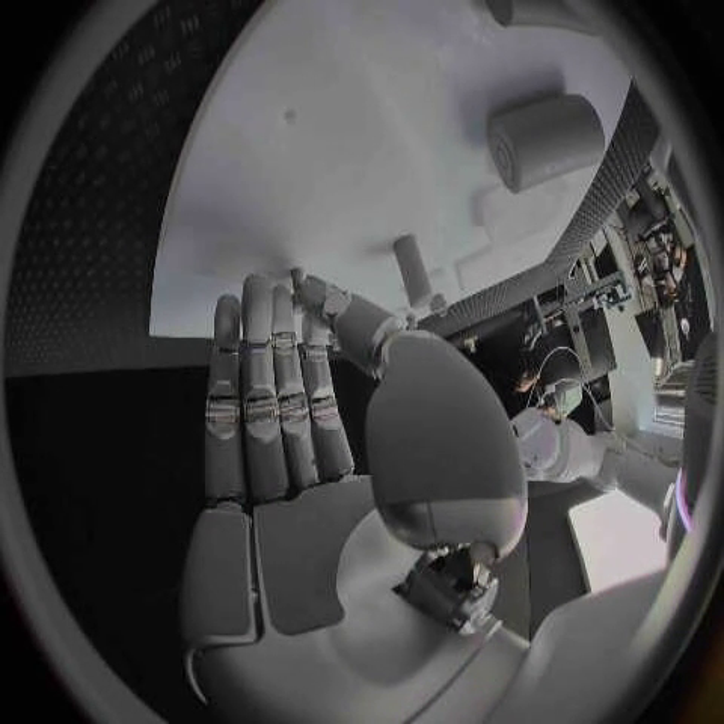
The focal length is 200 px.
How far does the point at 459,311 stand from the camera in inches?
16.82

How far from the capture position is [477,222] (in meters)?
0.137

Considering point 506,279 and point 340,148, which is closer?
point 340,148

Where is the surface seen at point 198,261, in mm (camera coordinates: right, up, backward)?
(-88, 44, -88)

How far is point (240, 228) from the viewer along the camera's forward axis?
0.275 ft

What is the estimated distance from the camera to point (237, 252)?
9.7 centimetres

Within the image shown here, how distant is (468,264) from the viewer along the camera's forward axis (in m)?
0.207

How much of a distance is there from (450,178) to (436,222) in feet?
0.119

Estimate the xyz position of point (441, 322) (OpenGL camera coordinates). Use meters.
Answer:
(0.212, 0.077, -0.478)

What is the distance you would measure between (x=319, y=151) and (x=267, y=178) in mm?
23

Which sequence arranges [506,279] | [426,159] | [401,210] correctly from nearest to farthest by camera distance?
[426,159] → [401,210] → [506,279]

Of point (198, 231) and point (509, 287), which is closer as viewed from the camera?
point (198, 231)

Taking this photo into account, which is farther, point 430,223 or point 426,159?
point 430,223

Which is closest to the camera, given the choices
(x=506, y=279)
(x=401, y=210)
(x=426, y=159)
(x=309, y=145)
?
(x=309, y=145)

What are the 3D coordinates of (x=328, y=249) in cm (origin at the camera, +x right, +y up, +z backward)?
(-1.8, 5.8, -12.5)

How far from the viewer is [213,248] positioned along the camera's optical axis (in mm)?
86

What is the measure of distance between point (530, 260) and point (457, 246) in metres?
0.184

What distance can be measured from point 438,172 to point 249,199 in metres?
0.100

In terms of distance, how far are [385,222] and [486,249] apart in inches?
5.44

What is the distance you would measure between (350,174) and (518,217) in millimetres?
164

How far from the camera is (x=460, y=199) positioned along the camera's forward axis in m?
0.113

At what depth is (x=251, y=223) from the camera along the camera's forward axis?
0.278 feet

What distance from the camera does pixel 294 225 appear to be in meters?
0.097
